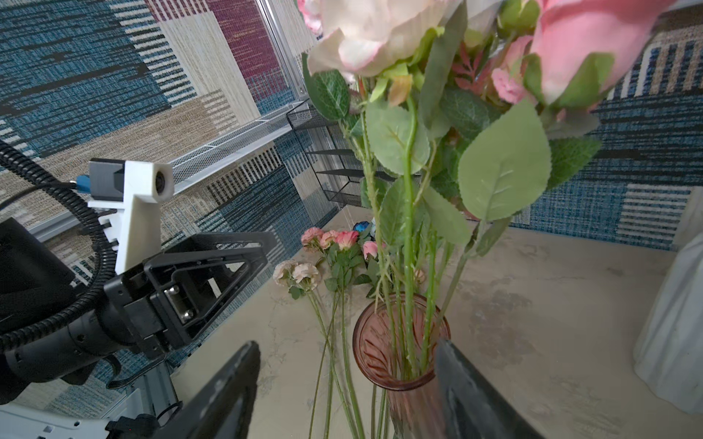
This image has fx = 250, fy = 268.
> In the actual world, the spot at pixel (407, 83) is how far from the spot at pixel (389, 252)? A rough figure will do. Spell it out.
One hundred twenty-six millimetres
> Along the viewing direction, how far away is the spot at pixel (389, 252)? A rough figure will do. Spell it out.
Two hundred seventeen millimetres
> What's the camera depth reading for the spot at pixel (66, 142)? A rough figure will do. Spell it out.
Four hundred ninety-nine millimetres
